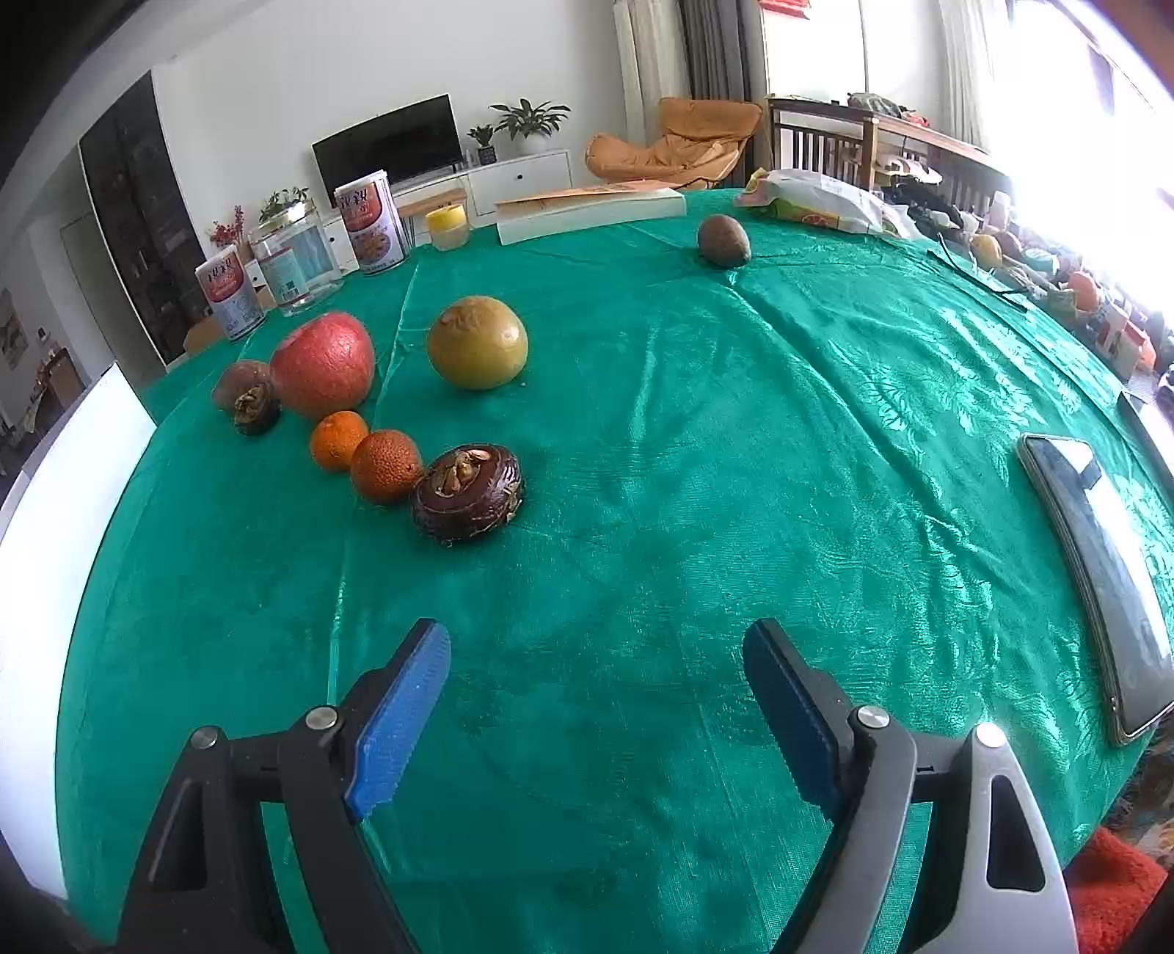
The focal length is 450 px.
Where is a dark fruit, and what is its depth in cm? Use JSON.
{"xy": [470, 492], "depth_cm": 15.7}
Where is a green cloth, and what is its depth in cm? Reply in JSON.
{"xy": [789, 435], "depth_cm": 18.3}
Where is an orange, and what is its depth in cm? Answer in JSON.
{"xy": [340, 432], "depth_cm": 19.7}
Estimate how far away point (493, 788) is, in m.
0.109
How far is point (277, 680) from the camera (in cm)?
13.5
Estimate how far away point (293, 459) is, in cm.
22.2
